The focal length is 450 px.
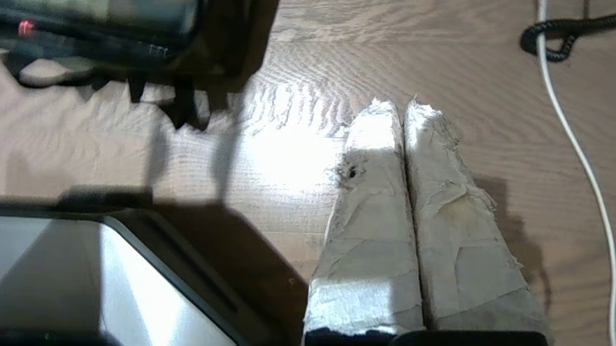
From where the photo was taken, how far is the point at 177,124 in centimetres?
64.1

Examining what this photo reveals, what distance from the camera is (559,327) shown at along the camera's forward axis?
1.945ft

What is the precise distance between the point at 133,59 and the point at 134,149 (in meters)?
0.190

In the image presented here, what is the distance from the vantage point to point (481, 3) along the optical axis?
582 mm

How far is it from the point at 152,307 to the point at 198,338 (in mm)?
46

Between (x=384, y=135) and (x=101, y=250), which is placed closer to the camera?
(x=384, y=135)

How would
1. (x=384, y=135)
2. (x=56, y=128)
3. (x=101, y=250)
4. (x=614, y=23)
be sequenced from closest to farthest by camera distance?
(x=384, y=135) → (x=101, y=250) → (x=614, y=23) → (x=56, y=128)

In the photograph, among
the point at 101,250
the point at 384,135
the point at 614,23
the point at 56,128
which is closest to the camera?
the point at 384,135

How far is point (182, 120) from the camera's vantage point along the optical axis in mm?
637

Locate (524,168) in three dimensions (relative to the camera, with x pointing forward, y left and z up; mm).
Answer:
(581, -291, 6)

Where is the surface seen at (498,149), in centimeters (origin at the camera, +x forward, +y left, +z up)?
(58.5, -25.8, 3.1)

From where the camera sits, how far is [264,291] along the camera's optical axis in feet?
2.107

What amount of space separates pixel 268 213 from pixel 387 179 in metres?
0.557

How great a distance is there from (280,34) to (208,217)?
27.0 centimetres

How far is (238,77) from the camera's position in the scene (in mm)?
634

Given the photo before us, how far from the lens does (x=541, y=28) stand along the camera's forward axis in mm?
541

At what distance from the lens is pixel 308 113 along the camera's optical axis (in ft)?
2.042

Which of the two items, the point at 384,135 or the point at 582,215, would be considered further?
the point at 582,215

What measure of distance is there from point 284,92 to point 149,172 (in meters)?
0.217

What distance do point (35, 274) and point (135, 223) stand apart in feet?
0.301

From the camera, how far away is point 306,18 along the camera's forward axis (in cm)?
61.7

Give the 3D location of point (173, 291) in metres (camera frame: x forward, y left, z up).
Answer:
(0.398, 0.111, -0.098)

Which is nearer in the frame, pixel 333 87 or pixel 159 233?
pixel 159 233
